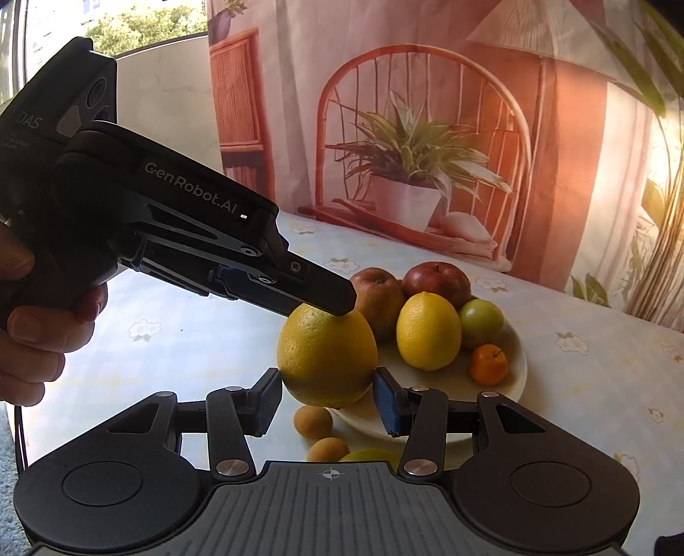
Prompt: Find the held lemon. Give the pixel, then the depth in cm. Write "can't see it" for anything that's not in the picture.
Response: <327, 357>, 13.5 centimetres

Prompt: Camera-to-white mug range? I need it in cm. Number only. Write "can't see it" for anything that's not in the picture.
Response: can't see it

